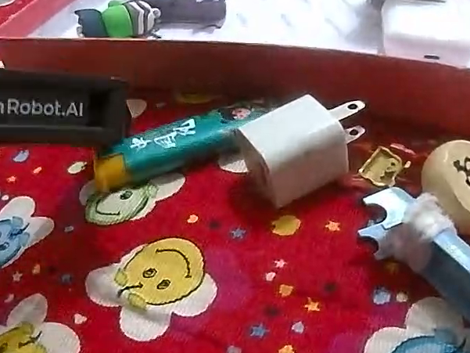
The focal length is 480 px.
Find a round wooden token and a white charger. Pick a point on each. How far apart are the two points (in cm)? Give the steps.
Round wooden token: at (464, 178), depth ≈ 14.3 cm
White charger: at (295, 150), depth ≈ 14.9 cm
Difference across the image ≈ 5.5 cm
Depth difference = 14.9 - 14.3 = 0.6 cm
Total distance = √(difference across the image² + depth difference²) = √(5.5² + 0.6²) = 5.5 cm
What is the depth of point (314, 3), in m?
0.262
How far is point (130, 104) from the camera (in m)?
0.215
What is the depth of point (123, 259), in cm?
15.7
